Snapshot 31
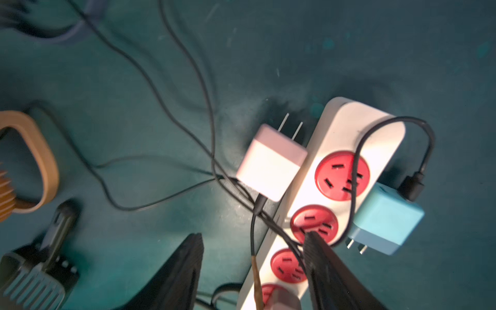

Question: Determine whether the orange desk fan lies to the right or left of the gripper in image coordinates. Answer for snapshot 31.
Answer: Left

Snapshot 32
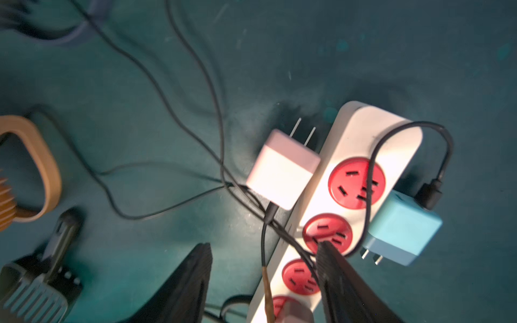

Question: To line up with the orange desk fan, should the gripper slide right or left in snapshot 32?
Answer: Left

